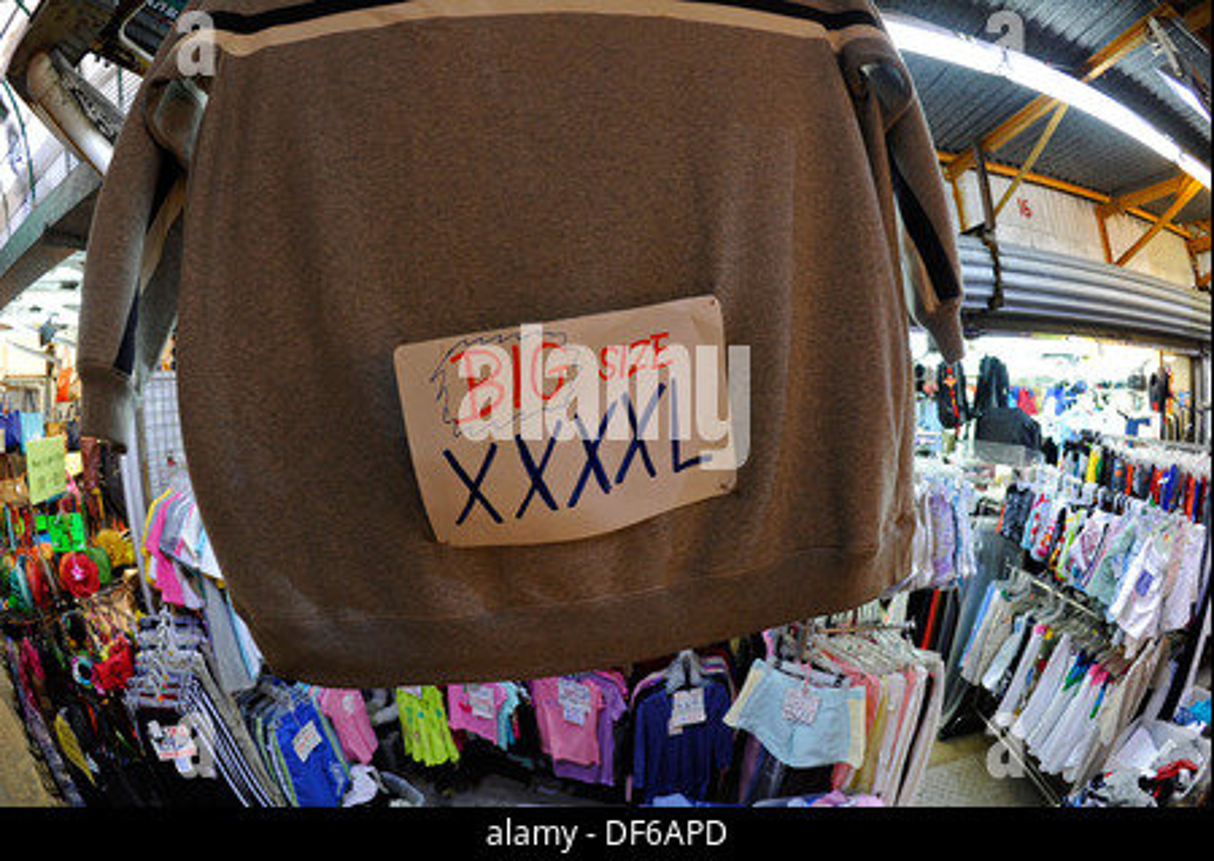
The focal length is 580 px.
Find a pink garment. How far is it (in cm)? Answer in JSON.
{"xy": [567, 719], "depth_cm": 204.2}
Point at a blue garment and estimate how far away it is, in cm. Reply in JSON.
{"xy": [683, 746], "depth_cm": 190.0}
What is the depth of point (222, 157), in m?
0.795
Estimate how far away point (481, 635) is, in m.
0.813
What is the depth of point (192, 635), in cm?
178.5
